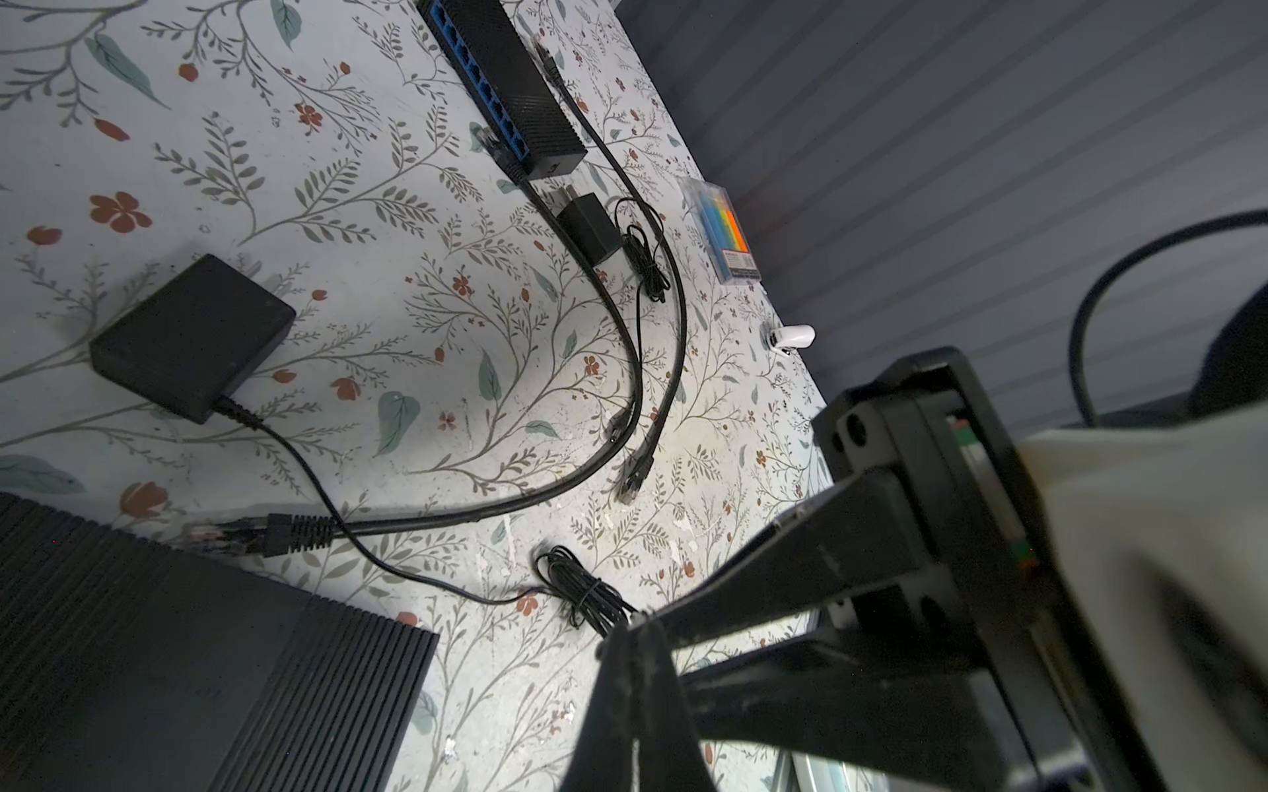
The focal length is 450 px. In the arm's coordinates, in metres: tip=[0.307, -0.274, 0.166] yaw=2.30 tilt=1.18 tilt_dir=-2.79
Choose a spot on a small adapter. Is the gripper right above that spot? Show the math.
Small adapter: at (191, 342)
Where the gripper would land: (414, 675)
Offset right in the picture ≈ -0.104 m
Offset up in the picture ≈ 0.095 m
Picture right, in the arm's axes = (cos(yaw), sin(yaw)) = (cos(2.30), sin(2.30)) = (-0.666, 0.746)
Picture up, in the arm's axes = (-sin(yaw), cos(yaw)) = (-0.746, -0.666)
Move = offset right × picture right + offset up × picture up = -0.104 × (-0.666, 0.746) + 0.095 × (-0.746, -0.666) = (-0.002, -0.141) m
Goal = tip + move = (0.307, -0.274) + (-0.002, -0.141) = (0.305, -0.415) m
Length of the move = √((-0.002)² + (-0.141)²) = 0.141 m
Lined up (within 0.02 m)? 0.141 ≥ 0.02, so no
